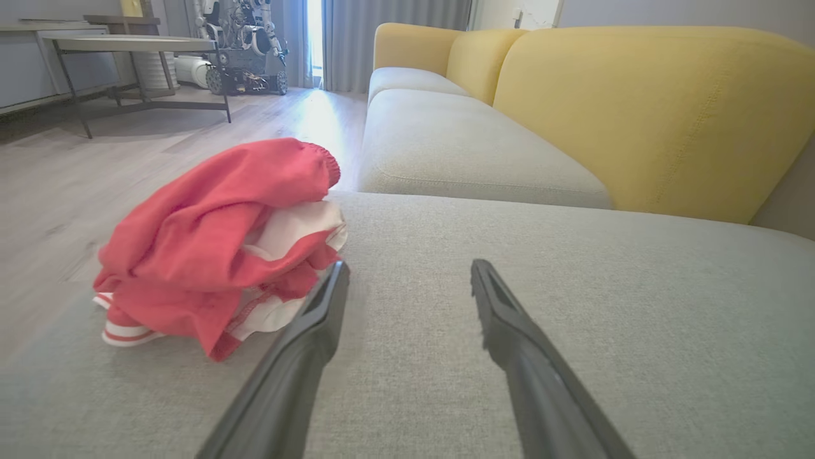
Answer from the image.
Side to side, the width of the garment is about 15.6 centimeters.
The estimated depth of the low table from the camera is 145.4 centimeters.
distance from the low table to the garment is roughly 207.0 centimeters
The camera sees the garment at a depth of 16.2 centimeters.
